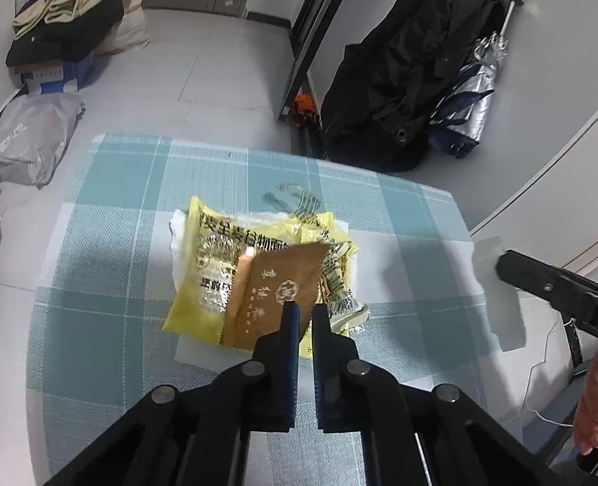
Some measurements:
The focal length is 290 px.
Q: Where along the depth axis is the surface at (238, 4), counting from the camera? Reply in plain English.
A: Somewhere near 162.2 cm.
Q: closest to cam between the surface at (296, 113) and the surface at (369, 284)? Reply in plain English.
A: The surface at (369, 284) is closest.
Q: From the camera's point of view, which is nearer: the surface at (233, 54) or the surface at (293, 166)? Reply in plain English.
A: The surface at (293, 166) is nearer.
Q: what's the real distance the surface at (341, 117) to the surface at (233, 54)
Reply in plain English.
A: Straight line: 119.2 cm.
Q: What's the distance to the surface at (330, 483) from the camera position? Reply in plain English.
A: That's 14.3 cm.
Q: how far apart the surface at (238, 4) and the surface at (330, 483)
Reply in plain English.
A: roughly 254.5 cm
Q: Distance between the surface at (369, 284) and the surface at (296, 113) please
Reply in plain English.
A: 91.3 cm
